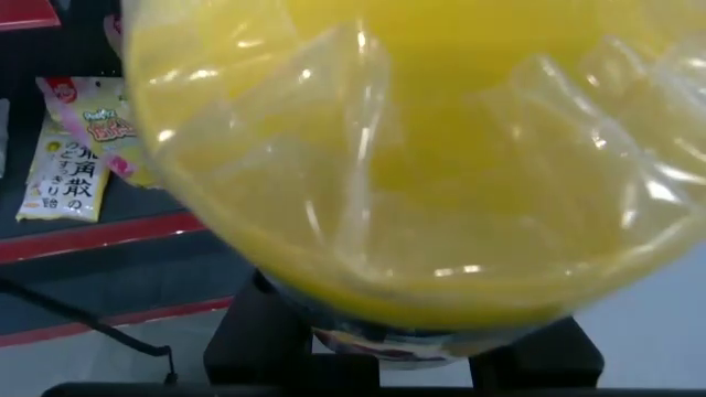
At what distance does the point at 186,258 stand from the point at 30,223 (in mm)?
402

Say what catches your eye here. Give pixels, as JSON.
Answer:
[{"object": "can", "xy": [398, 143]}]

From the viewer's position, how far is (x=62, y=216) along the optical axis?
1.980 feet

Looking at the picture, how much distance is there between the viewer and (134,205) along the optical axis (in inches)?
24.64

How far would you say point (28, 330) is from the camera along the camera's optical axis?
929 mm

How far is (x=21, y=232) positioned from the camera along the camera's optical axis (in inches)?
23.83

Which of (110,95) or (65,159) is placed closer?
(110,95)

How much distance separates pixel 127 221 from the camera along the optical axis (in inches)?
24.25

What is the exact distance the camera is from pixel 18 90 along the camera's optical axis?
0.682 m

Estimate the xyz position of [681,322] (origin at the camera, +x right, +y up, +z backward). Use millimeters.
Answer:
(976, -363, -1067)

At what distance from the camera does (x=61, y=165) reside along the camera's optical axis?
629 mm

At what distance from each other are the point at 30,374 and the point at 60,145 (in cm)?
70.7

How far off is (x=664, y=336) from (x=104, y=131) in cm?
146.2

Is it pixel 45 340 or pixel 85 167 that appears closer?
pixel 85 167

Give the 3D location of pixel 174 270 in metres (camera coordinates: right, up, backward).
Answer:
(-0.467, -0.191, -0.968)

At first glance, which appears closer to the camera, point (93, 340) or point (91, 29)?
point (91, 29)

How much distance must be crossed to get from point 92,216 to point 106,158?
0.108m

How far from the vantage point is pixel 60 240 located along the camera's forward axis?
617mm
